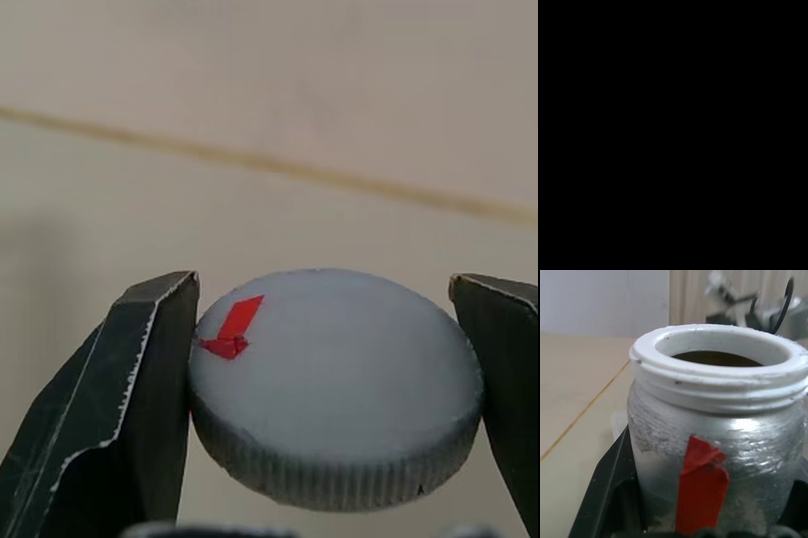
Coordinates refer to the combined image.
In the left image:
* **estimated depth of the round grey lid at x=332, y=387 (m):** 0.081
* **the round grey lid at x=332, y=387 grip opening (m):** 0.043
